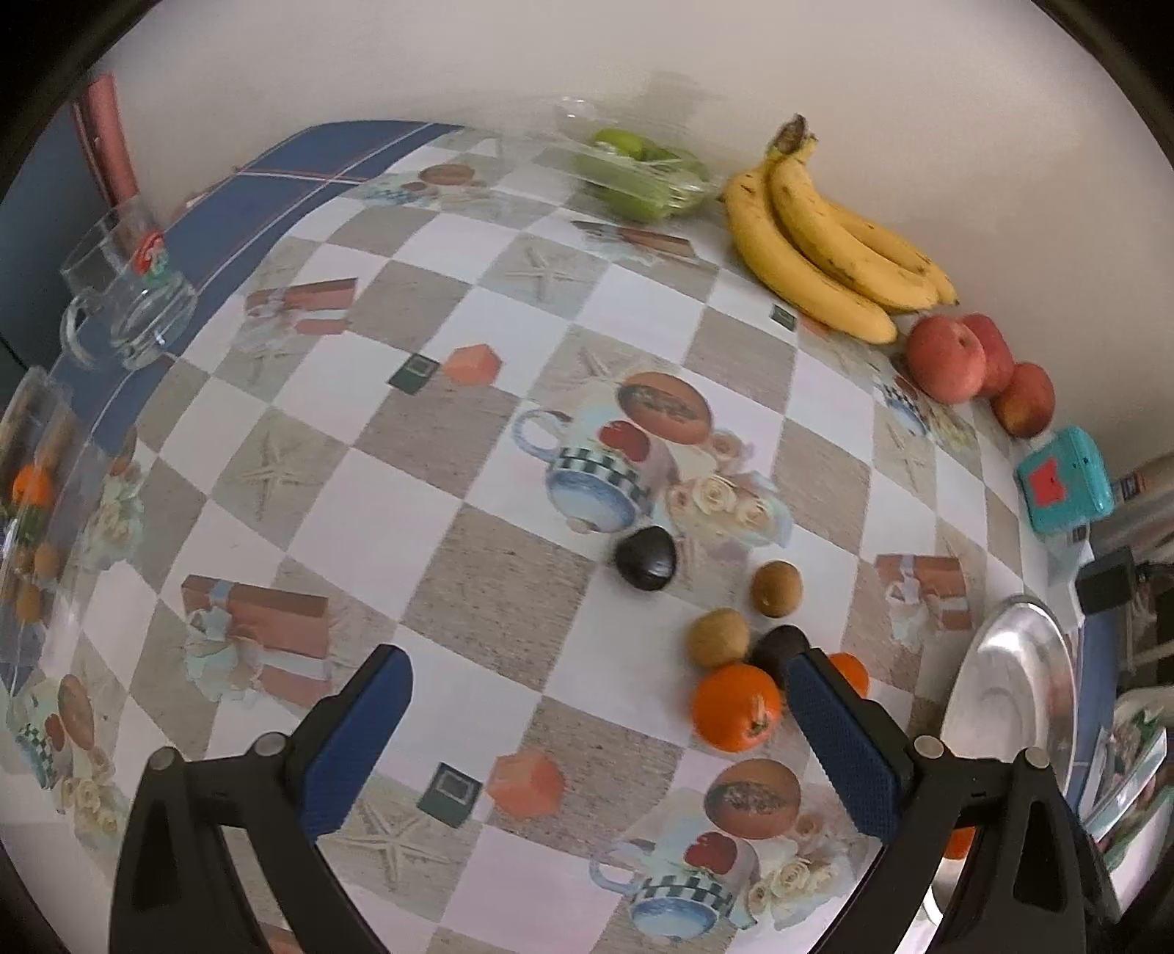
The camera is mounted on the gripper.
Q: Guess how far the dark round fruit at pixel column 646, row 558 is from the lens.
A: It's roughly 18.0 cm from the lens.
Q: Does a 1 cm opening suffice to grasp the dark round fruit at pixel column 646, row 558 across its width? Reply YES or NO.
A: NO
